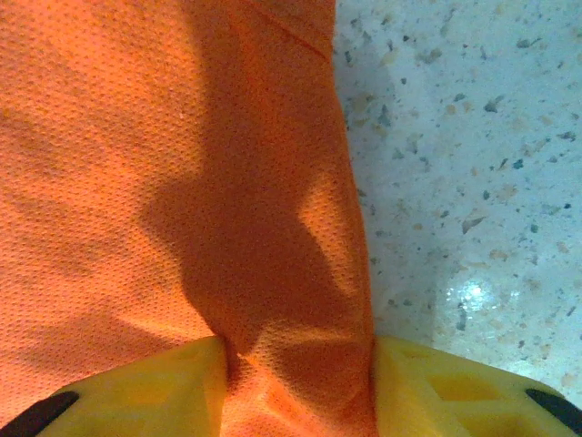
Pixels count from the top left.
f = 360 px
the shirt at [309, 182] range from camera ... 7.5 cm
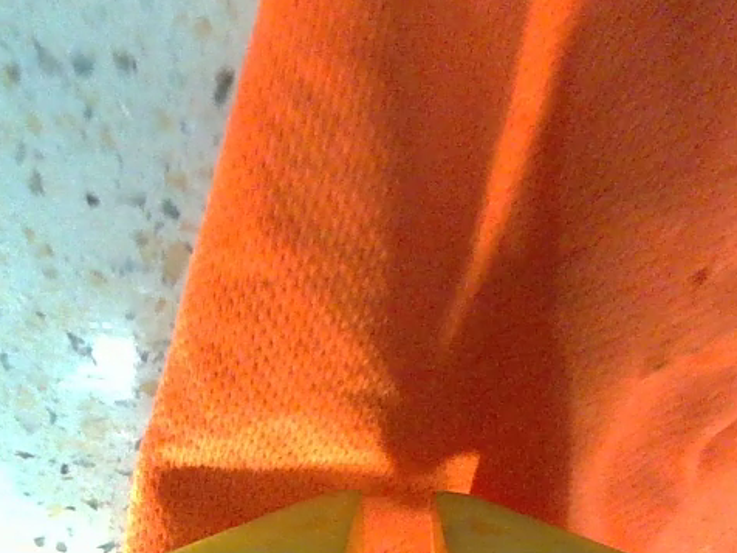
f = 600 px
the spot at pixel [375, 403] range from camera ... 9.0 cm
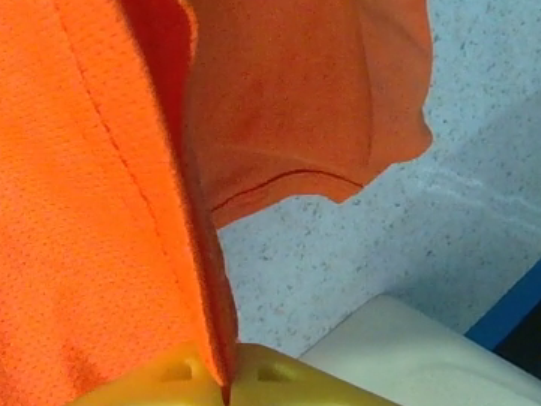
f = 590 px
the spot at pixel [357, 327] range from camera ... 35.5 cm
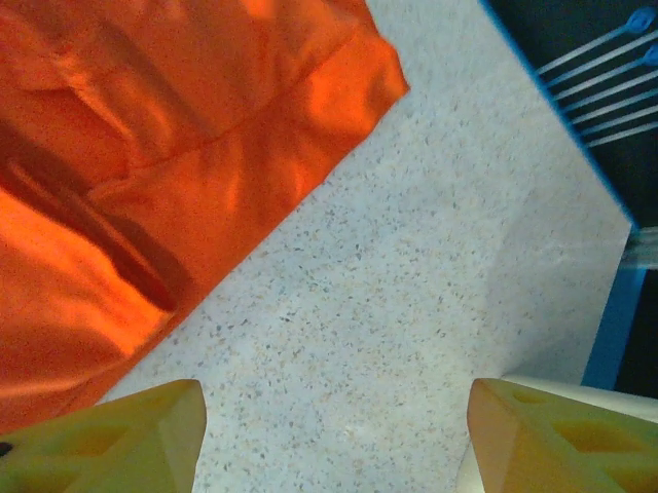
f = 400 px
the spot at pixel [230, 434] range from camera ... 23.3 cm
